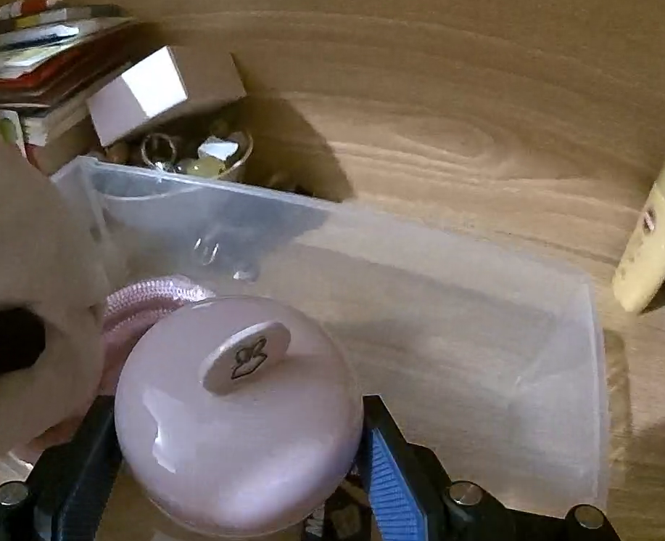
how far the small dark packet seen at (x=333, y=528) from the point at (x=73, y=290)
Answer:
Estimated: 125 mm.
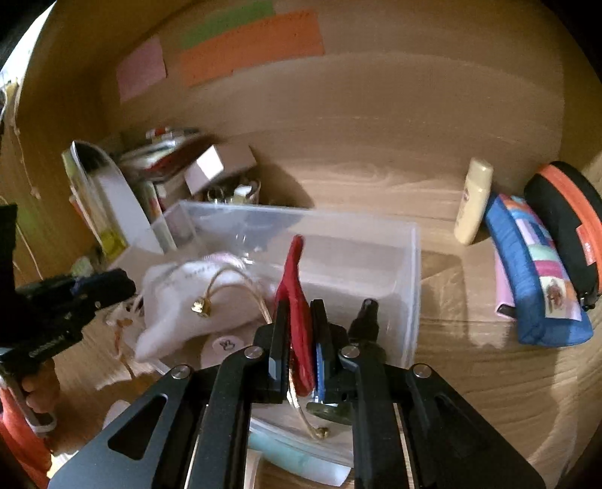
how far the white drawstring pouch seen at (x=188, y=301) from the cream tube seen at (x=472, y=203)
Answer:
Estimated: 274 mm.
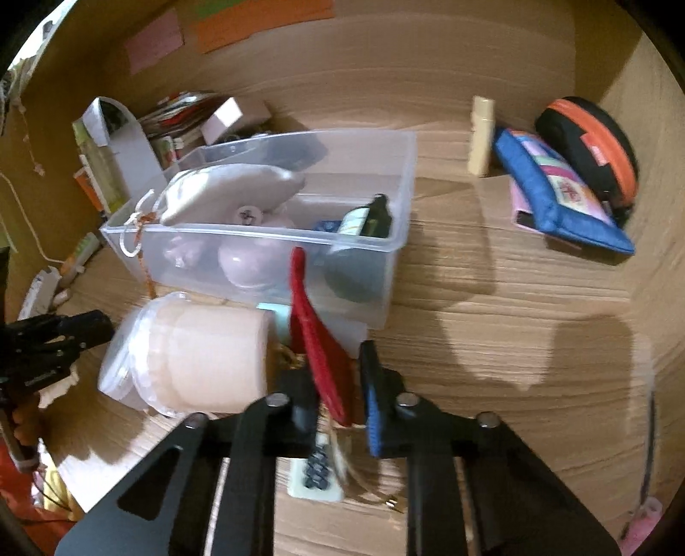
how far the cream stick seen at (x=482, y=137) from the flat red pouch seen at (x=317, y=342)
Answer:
Estimated: 291 mm.
